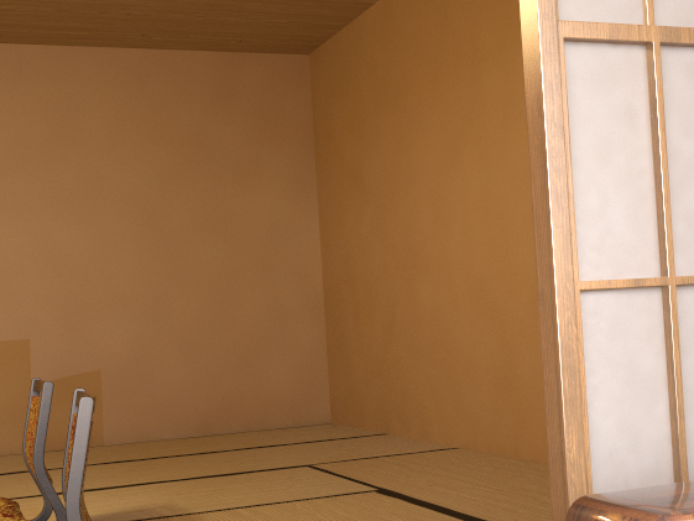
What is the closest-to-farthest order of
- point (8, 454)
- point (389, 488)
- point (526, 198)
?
point (389, 488)
point (526, 198)
point (8, 454)

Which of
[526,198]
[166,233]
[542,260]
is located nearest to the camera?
[542,260]

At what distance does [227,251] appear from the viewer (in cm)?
721

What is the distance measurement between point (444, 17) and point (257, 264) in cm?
239

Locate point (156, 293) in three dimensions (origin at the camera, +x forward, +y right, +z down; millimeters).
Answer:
(7026, -1212, 214)

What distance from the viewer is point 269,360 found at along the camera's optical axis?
23.8ft

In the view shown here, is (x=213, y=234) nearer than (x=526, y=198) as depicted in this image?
No

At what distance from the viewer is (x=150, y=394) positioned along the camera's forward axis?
6.96 meters

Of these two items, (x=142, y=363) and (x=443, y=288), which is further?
(x=142, y=363)

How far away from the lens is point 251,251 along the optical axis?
727cm

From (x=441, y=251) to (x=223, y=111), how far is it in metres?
2.26

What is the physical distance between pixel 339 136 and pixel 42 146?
184 cm

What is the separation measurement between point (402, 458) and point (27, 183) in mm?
3043

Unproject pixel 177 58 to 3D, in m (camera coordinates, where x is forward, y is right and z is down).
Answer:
(7.19, -1.09, -1.30)

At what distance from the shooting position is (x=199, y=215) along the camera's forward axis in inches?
282

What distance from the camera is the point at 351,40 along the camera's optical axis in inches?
266

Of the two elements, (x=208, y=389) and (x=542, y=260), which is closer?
(x=542, y=260)

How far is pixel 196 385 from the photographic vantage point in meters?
7.07

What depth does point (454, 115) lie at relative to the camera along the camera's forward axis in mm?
5470

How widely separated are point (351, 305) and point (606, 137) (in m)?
4.12

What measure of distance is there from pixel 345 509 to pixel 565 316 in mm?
2867

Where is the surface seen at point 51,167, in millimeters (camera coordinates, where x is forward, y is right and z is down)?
(6860, -1823, -570)

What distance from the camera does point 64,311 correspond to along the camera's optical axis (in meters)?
6.82
